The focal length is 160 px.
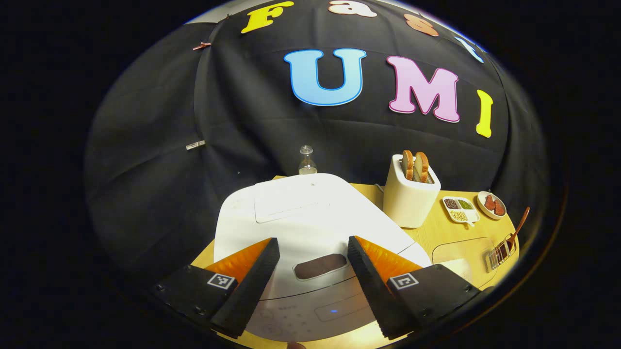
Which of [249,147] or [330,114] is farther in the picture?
[249,147]

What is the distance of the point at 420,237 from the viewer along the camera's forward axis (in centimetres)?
31.0

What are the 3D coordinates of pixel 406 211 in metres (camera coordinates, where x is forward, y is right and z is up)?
(0.326, 0.241, -0.101)

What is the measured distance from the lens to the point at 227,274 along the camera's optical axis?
0.07 meters

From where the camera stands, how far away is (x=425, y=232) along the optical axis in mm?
321

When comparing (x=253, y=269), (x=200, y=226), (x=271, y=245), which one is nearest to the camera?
(x=253, y=269)

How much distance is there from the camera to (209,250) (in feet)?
1.07

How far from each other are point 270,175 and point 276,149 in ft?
0.54

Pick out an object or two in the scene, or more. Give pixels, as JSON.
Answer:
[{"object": "rice cooker", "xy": [310, 218]}]

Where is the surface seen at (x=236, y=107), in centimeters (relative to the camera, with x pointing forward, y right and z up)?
(60.2, -34.7, 36.4)

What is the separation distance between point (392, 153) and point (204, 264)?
786 mm

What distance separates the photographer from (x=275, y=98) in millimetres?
557

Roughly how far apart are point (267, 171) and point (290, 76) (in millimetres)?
515

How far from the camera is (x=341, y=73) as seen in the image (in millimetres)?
456

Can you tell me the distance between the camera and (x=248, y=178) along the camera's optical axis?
799 millimetres

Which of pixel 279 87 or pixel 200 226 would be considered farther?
pixel 200 226

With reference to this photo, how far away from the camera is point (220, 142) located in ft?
2.29

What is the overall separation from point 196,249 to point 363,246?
0.96 metres
